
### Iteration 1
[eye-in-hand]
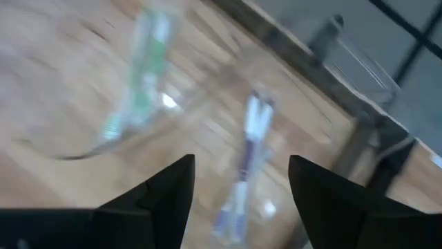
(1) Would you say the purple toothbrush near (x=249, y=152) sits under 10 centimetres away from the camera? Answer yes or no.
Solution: No
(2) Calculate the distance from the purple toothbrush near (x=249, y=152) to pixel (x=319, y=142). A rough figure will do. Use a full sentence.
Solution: Measured point to point, the purple toothbrush near (x=249, y=152) and pixel (x=319, y=142) are 11 centimetres apart.
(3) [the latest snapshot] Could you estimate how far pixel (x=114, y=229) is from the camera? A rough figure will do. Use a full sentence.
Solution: Measured from the camera, pixel (x=114, y=229) is 4 centimetres away.
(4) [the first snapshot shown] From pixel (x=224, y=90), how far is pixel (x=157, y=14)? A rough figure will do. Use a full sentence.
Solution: A string stretched from pixel (x=224, y=90) to pixel (x=157, y=14) would measure 14 centimetres.

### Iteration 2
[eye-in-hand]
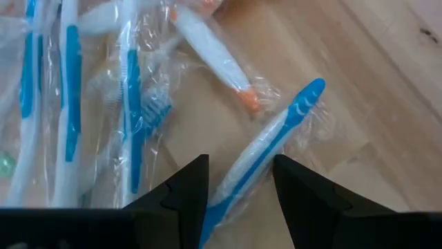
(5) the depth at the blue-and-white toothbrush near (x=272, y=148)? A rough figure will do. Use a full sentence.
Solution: The photo places the blue-and-white toothbrush near (x=272, y=148) at a depth of 11 centimetres.
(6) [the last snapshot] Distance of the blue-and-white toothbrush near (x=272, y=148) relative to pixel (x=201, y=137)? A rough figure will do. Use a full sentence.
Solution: A string stretched from pixel (x=201, y=137) to the blue-and-white toothbrush near (x=272, y=148) would measure 4 centimetres.

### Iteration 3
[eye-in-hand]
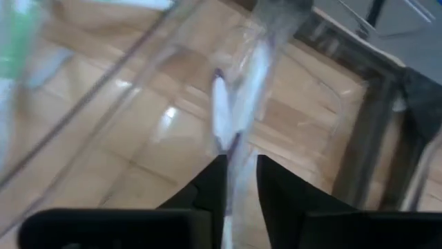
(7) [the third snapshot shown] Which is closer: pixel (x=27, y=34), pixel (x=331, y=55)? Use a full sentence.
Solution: Between pixel (x=27, y=34) and pixel (x=331, y=55), the lens is nearest to pixel (x=27, y=34).
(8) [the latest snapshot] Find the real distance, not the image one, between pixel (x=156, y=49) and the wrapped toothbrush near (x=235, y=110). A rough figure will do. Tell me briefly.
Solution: Straight-line distance, pixel (x=156, y=49) to the wrapped toothbrush near (x=235, y=110): 9 centimetres.
